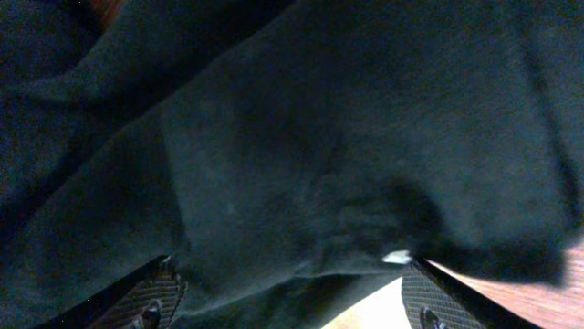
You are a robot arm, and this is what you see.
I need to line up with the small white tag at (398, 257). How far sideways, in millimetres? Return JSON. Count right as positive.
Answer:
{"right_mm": 35}
